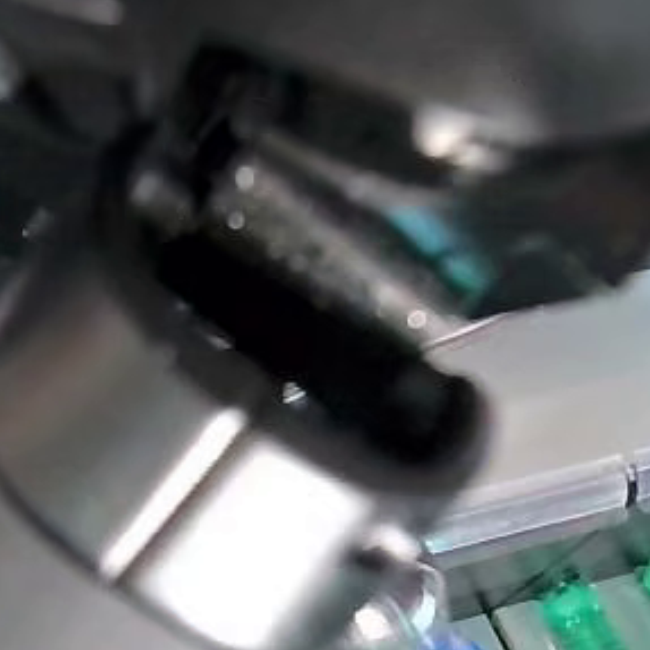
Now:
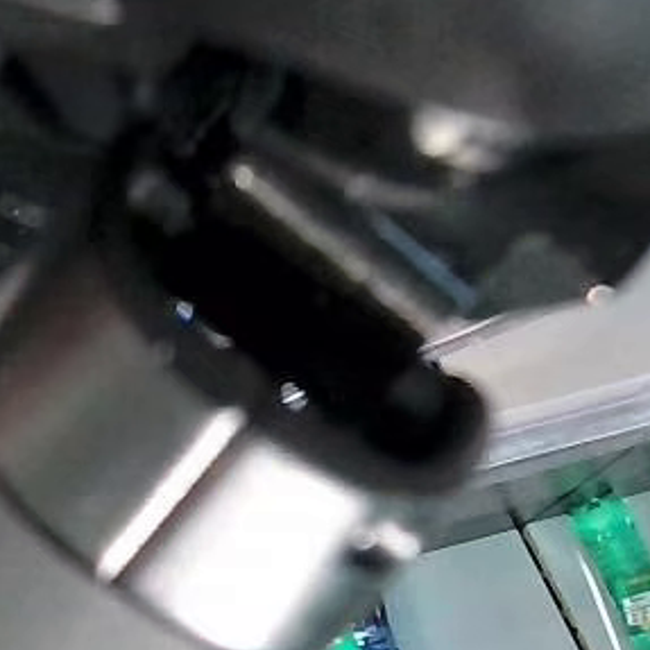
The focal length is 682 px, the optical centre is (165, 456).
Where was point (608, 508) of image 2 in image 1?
[575, 593]
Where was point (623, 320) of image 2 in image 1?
[581, 407]
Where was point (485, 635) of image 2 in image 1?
out of view
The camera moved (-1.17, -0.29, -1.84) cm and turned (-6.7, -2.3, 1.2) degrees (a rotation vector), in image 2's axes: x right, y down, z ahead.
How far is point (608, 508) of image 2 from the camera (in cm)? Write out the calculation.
In image 1: (575, 593)
Lens distortion: small
Corrected for the turn = (575, 593) rotated by (6.7, 2.3, -1.2) degrees = (608, 505)
Shift in y = 505 - 508 = -3 px, too small to triangulate
Depth by eye: about 73.5 cm
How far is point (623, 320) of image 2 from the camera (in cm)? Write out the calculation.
In image 1: (581, 407)
Lens distortion: small
Corrected for the turn = (581, 407) rotated by (6.7, 2.3, -1.2) degrees = (625, 314)
Shift in y = 314 - 320 = -6 px, too small to triangulate
Depth by eye: about 83.8 cm
